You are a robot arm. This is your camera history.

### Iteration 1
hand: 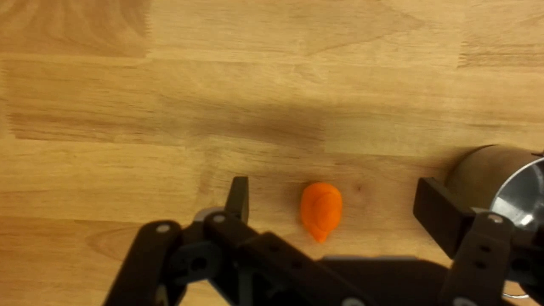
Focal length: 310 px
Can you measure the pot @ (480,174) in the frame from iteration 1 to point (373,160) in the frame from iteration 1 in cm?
My estimate is 8.1 cm.


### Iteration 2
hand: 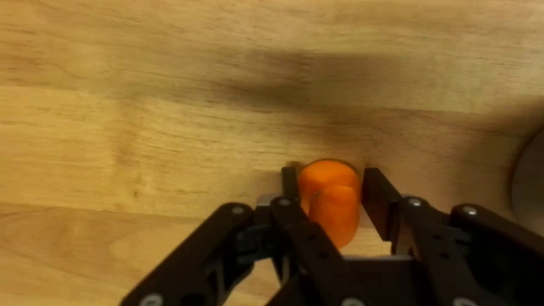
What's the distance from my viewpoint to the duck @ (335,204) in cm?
That's 15.2 cm.


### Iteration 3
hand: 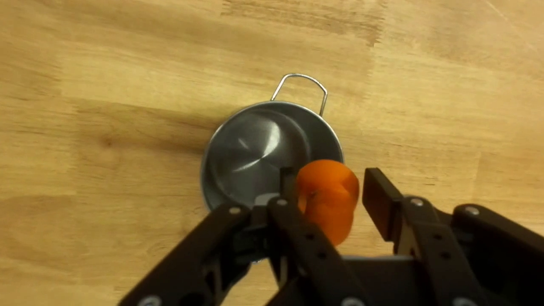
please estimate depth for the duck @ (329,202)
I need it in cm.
Around 15.4 cm.

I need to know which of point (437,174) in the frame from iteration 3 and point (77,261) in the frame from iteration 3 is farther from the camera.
The farther one is point (437,174) in the frame from iteration 3.

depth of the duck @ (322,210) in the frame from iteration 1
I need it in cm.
Looks like 26.6 cm.

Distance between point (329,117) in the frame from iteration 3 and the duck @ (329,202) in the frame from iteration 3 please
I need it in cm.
Estimated: 13.4 cm.

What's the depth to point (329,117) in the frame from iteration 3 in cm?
About 27.4 cm.

